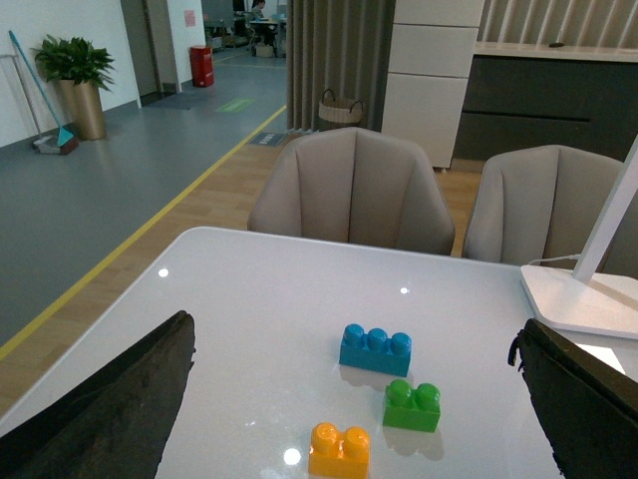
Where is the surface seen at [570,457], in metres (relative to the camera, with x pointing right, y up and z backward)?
(0.052, -0.044, -0.081)

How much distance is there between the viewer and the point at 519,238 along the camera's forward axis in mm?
882

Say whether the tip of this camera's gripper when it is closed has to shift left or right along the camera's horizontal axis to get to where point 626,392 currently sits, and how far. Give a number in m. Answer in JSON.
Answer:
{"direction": "right", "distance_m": 0.047}

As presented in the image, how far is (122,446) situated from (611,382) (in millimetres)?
91

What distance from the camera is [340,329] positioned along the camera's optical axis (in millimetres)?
623

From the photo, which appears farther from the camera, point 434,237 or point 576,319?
point 434,237

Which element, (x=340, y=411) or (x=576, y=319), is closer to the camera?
(x=340, y=411)

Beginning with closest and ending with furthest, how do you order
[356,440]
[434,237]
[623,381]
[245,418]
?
[623,381] < [356,440] < [245,418] < [434,237]

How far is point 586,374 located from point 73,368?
61.9 cm

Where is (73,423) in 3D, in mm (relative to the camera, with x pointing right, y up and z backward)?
(-39, -28, -62)

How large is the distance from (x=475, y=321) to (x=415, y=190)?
1.075ft

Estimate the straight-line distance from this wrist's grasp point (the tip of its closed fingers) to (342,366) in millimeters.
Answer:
478

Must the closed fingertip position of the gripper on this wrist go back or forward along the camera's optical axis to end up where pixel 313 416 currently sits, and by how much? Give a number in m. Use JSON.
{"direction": "forward", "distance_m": 0.385}

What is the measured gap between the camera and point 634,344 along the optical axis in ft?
2.063

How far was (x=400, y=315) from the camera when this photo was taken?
2.166 ft

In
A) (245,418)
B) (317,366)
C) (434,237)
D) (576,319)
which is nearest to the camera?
(245,418)

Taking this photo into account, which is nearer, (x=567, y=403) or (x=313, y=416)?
(x=567, y=403)

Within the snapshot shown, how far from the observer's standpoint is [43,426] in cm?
6.2

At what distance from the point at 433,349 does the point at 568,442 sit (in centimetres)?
53.6

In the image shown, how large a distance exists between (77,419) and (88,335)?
0.624 meters

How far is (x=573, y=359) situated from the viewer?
0.265 ft

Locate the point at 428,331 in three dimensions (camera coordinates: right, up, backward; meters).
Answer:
(0.174, -0.137, -0.627)

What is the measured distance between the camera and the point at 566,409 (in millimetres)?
82

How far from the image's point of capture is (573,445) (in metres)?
0.080

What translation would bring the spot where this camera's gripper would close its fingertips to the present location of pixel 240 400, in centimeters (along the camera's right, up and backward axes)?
(-10.7, -17.7, -40.2)

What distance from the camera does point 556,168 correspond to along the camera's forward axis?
881mm

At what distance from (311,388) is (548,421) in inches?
18.27
